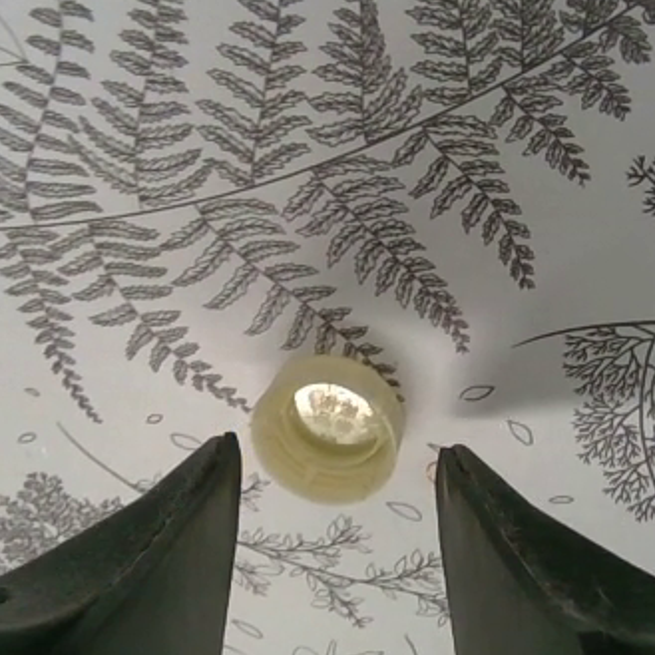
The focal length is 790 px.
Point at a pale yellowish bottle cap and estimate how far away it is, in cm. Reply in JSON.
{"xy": [327, 425], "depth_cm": 16.3}
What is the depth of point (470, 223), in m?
0.14
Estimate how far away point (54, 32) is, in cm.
14.0
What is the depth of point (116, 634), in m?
0.07
